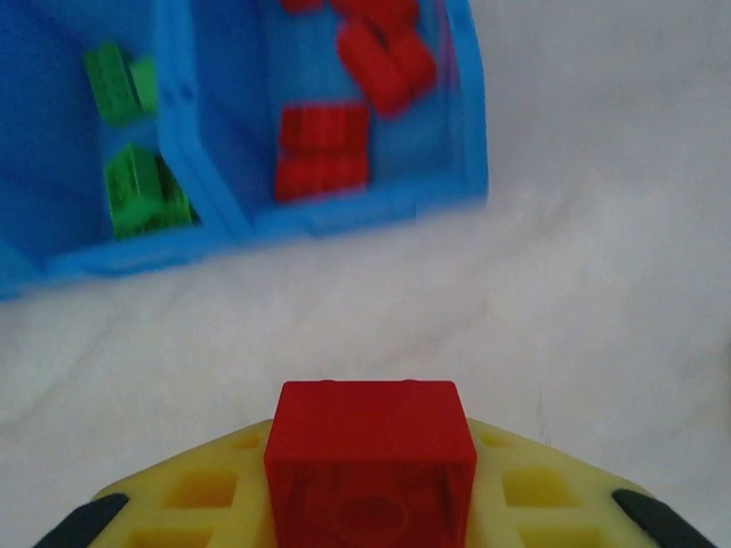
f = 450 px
I'd like to know which is nearer the camera: the point at column 610, row 153 or the red brick at column 371, row 462. Tell me briefly.
The red brick at column 371, row 462, by the look of it.
Could you estimate how far the point at column 320, row 338 is from the camera? Tell me briefly.
It's about 311mm away.
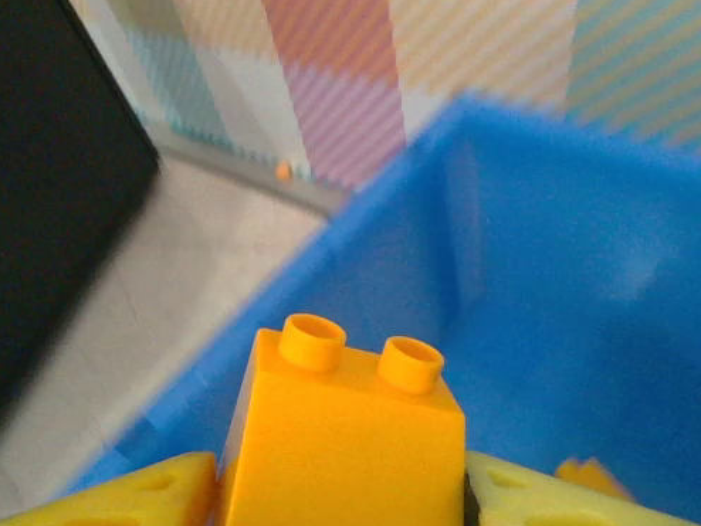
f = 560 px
I'd like to know which is nearer the camera: the point at column 73, row 126 or the orange brick at column 342, row 447. Tell me briefly.
The orange brick at column 342, row 447, by the look of it.
Could you estimate how far the point at column 575, row 26 is from the camera? Tell me briefly.
It's about 220mm away.
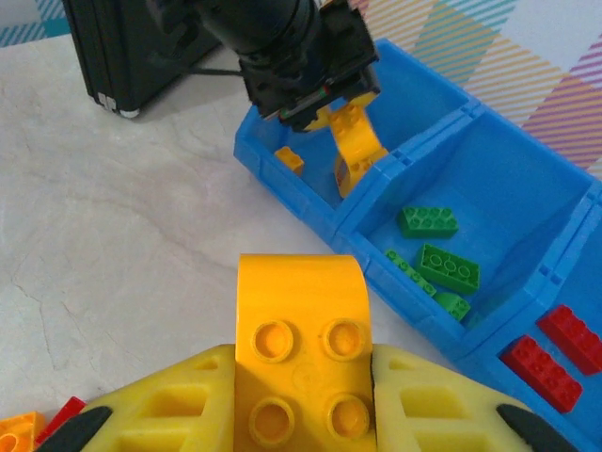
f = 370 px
I'd like to know which is nearer the camera: the point at column 262, row 206 or the rounded yellow studded brick at column 301, row 321. Tell me briefly.
The rounded yellow studded brick at column 301, row 321, by the look of it.
Could you estimate how far the point at column 372, row 148 is from the camera? Tell me briefly.
It's about 336mm away.
